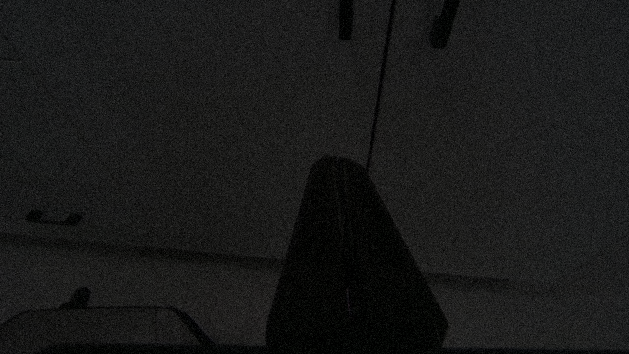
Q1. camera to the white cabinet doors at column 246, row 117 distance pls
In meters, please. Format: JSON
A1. {"answer_m": 0.389}

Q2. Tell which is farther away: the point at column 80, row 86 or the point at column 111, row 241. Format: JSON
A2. {"answer": "point at column 111, row 241"}

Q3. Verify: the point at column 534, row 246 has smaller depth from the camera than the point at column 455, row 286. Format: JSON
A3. {"answer": true}

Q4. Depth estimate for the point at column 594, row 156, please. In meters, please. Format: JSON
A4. {"answer_m": 0.400}

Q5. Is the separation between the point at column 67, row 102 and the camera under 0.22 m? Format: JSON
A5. {"answer": false}

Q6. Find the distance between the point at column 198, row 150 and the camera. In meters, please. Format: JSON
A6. {"answer_m": 0.442}

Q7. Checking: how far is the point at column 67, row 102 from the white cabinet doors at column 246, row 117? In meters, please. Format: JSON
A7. {"answer_m": 0.217}

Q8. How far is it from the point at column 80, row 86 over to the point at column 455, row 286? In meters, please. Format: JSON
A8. {"answer_m": 0.789}

